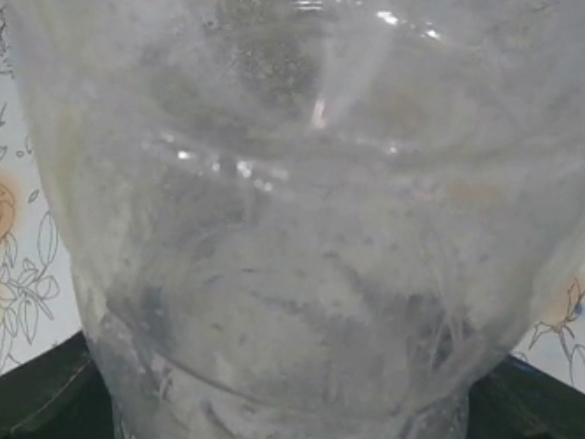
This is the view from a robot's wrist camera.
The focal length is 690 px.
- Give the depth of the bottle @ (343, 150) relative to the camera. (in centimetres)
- 24.3 centimetres
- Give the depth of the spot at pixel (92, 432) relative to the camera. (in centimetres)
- 9.5 centimetres
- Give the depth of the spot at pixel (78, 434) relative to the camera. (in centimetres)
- 9.0 centimetres
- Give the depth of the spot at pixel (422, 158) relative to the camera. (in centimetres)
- 23.9 centimetres
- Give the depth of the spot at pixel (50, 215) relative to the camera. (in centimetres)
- 26.4 centimetres
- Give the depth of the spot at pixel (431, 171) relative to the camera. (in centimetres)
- 23.8 centimetres
